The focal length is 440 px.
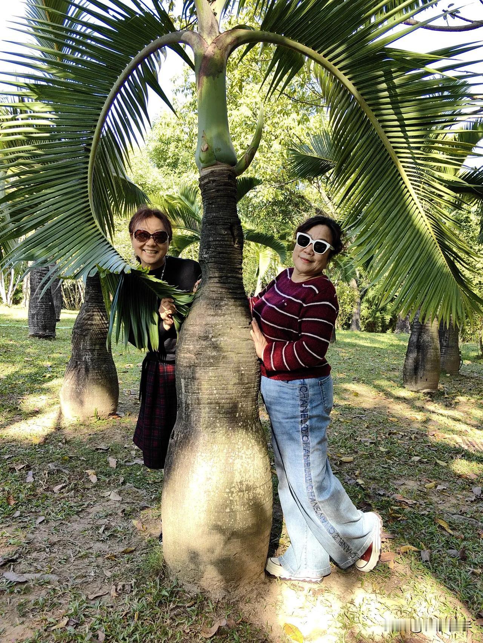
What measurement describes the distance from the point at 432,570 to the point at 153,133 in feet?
74.6

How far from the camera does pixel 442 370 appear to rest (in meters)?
9.66

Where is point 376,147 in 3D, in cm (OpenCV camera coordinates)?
(86, -111, 281)

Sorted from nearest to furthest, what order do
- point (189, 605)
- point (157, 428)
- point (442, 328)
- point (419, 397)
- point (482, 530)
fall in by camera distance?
1. point (189, 605)
2. point (157, 428)
3. point (482, 530)
4. point (419, 397)
5. point (442, 328)

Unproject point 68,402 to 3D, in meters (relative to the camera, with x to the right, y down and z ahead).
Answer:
(-2.11, 0.99, 5.38)

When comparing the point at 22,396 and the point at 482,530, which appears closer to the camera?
the point at 482,530

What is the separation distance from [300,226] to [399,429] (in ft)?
14.3

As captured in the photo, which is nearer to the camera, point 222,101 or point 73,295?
point 222,101

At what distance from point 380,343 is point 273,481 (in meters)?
12.7

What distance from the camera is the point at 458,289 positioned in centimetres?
264

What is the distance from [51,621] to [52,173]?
2381 millimetres

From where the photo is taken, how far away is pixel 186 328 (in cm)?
244

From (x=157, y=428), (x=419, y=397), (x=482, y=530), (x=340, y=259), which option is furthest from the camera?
(x=419, y=397)

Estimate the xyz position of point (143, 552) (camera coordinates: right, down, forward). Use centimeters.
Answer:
(-66, 154, 295)

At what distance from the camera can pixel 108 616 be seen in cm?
234

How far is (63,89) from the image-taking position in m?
2.49

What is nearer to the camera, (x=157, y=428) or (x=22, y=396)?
(x=157, y=428)

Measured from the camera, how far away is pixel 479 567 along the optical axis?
294 centimetres

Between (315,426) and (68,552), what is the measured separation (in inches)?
74.9

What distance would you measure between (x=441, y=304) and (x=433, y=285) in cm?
14

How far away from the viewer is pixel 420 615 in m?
2.43

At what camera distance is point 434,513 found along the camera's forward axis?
367 cm

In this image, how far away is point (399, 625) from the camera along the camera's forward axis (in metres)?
2.38
